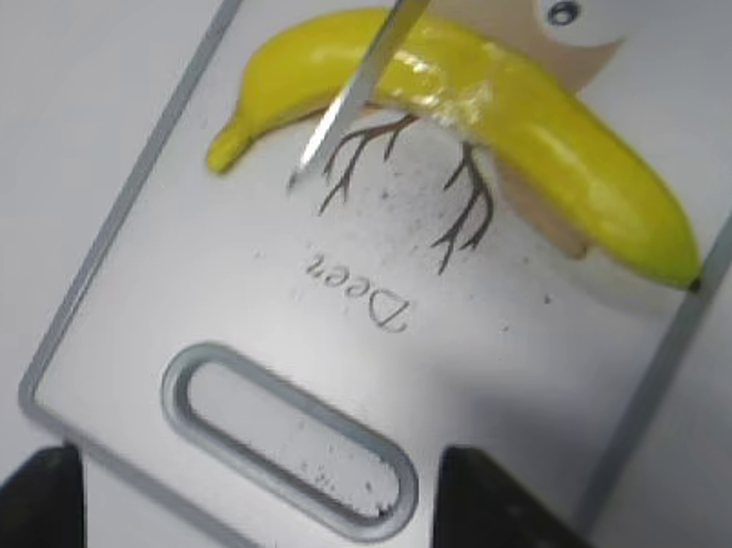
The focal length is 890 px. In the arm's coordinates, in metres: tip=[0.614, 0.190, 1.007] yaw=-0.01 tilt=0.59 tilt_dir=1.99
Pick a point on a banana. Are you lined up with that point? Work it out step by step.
Banana: at (448, 75)
Spot straight below the gripper: (411, 463)
Gap right in the picture ~ 0.020 m
Gap up in the picture ~ 0.136 m
Picture right, in the arm's axes = (cos(yaw), sin(yaw)) = (cos(-0.01), sin(-0.01)) = (1.000, -0.010)
Picture up, in the arm's axes = (-sin(yaw), cos(yaw)) = (0.010, 1.000)
Move = gap right * picture right + gap up * picture up = 0.020 * (1.000, -0.010) + 0.136 * (0.010, 1.000) = (0.021, 0.136) m
New position = tip + move = (0.614, 0.190) + (0.021, 0.136) = (0.635, 0.326) m
Distance to move = sqrt(0.021**2 + 0.136**2) = 0.138 m
Lined up (within 0.02 m)? 0.138 >= 0.02, so no
